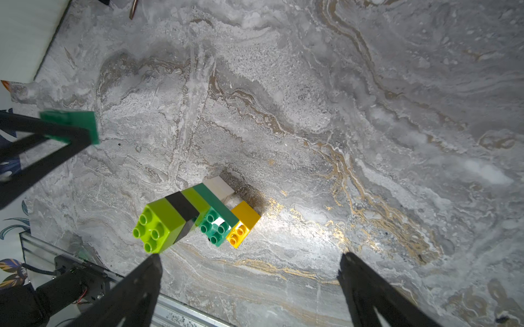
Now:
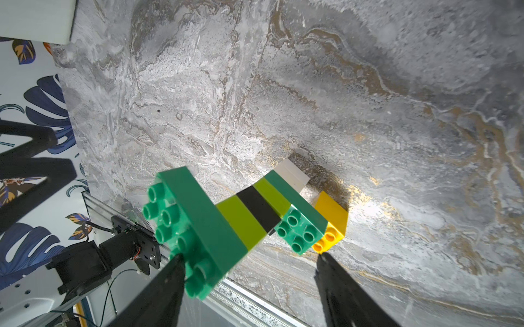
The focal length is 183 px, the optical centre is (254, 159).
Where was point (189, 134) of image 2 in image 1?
[146, 164]
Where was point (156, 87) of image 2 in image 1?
[118, 124]
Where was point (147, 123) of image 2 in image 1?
[107, 155]
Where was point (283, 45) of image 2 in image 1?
[219, 98]
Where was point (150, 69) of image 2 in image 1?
[114, 109]
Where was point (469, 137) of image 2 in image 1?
[328, 160]
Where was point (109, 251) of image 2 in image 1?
[47, 296]
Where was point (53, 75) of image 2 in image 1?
[7, 109]
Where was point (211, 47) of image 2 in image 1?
[167, 96]
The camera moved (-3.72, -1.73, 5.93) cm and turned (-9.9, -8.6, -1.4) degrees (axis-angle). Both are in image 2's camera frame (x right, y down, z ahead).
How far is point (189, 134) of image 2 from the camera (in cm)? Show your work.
Same point in image 1: (146, 164)
Lens distortion: small
With the camera's turn undone = (146, 164) rotated by (9.9, 8.6, 1.4) degrees = (180, 131)
Shift in x = 180 - 189 = -9 px, too small to triangulate
Estimated depth ≈ 27.2 cm
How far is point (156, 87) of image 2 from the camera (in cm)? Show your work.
Same point in image 1: (118, 124)
Lens distortion: small
With the camera's turn undone = (118, 124) rotated by (9.9, 8.6, 1.4) degrees = (153, 92)
Shift in y = 92 - 87 = 5 px, too small to triangulate
Estimated depth ≈ 28.4 cm
